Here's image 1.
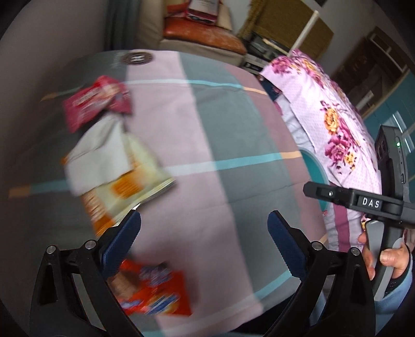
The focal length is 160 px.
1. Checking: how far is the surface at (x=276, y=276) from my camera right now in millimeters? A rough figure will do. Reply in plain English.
Along the camera's viewing axis, the surface at (x=276, y=276) is 187 millimetres out.
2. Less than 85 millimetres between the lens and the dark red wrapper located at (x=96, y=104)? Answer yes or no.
No
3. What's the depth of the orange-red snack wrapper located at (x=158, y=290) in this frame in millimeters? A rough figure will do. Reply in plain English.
The distance from the camera to the orange-red snack wrapper located at (x=158, y=290) is 107 millimetres.
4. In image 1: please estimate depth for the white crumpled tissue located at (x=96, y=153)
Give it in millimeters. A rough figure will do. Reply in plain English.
Seen from the camera, the white crumpled tissue located at (x=96, y=153) lies at a depth of 163 millimetres.
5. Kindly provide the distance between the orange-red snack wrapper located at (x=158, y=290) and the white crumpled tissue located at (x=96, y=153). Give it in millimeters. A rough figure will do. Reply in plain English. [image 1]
The distance of the orange-red snack wrapper located at (x=158, y=290) from the white crumpled tissue located at (x=96, y=153) is about 166 millimetres.
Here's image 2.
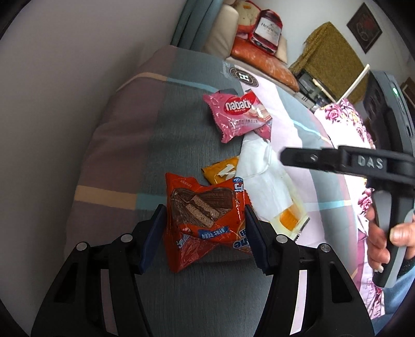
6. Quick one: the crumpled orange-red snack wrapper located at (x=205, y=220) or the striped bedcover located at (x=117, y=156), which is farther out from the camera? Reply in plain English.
Ranking the striped bedcover located at (x=117, y=156) and the crumpled orange-red snack wrapper located at (x=205, y=220) by depth, the farther comes out as the striped bedcover.
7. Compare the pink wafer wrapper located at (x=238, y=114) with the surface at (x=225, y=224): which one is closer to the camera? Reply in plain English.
Between the pink wafer wrapper located at (x=238, y=114) and the surface at (x=225, y=224), the lens is nearest to the surface at (x=225, y=224).
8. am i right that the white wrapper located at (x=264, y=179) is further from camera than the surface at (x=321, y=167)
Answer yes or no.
Yes
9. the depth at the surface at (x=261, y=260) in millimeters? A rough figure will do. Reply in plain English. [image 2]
The distance between the lens and the surface at (x=261, y=260) is 65 millimetres.
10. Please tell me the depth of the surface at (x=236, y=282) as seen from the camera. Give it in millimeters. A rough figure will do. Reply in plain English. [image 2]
The surface at (x=236, y=282) sits 127 millimetres from the camera.
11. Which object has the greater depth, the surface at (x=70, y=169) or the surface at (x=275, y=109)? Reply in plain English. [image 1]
Looking at the surface at (x=70, y=169) and the surface at (x=275, y=109), the one further back is the surface at (x=275, y=109).
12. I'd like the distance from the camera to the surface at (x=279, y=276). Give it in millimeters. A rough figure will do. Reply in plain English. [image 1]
The depth at the surface at (x=279, y=276) is 189 millimetres.
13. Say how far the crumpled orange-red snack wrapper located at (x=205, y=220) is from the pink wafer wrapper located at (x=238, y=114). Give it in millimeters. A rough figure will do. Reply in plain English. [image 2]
The distance from the crumpled orange-red snack wrapper located at (x=205, y=220) to the pink wafer wrapper located at (x=238, y=114) is 145 millimetres.
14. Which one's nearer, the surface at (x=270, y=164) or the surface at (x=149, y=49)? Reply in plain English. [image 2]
Weighing the surface at (x=270, y=164) against the surface at (x=149, y=49) for camera distance, the nearer is the surface at (x=270, y=164).
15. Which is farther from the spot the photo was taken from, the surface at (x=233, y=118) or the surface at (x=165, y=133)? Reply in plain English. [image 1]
Between the surface at (x=165, y=133) and the surface at (x=233, y=118), the one that lies farther from the camera is the surface at (x=233, y=118).
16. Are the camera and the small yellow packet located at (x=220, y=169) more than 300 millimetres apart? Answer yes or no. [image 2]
No
